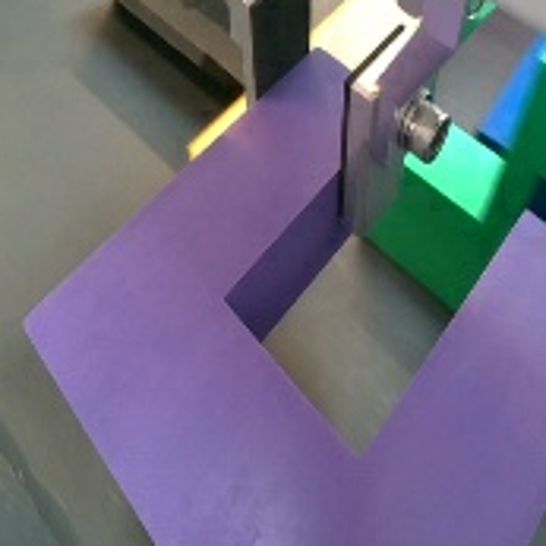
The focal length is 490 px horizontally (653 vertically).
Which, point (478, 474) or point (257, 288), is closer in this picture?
point (478, 474)

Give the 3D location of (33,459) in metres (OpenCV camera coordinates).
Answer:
(-0.092, 0.054, 0.193)

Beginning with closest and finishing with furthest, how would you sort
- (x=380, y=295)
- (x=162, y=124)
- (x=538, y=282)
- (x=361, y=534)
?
(x=361, y=534), (x=538, y=282), (x=380, y=295), (x=162, y=124)

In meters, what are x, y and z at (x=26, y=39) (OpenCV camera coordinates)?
(-0.155, -0.110, 0.312)

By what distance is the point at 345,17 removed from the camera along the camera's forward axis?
257 mm

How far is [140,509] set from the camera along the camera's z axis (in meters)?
0.10

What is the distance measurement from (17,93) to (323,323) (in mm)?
208

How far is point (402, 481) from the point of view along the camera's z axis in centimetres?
9.9

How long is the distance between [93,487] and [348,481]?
0.12 m

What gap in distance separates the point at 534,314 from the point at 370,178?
47 mm

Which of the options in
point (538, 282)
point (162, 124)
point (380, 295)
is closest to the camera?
point (538, 282)

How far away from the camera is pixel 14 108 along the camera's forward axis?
0.927 feet

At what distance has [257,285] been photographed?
13.0 cm

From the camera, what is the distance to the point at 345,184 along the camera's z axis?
0.443ft

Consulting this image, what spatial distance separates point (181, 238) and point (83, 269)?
0.082ft

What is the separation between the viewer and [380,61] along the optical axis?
0.383ft

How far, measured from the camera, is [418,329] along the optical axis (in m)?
0.22

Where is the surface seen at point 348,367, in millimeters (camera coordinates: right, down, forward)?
(32, 30, 208)

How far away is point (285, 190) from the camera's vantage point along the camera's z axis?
0.435 feet

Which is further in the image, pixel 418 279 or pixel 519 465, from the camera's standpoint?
pixel 418 279

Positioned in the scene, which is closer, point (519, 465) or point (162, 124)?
point (519, 465)

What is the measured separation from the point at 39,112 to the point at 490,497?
275mm

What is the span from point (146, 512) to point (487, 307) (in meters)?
0.08
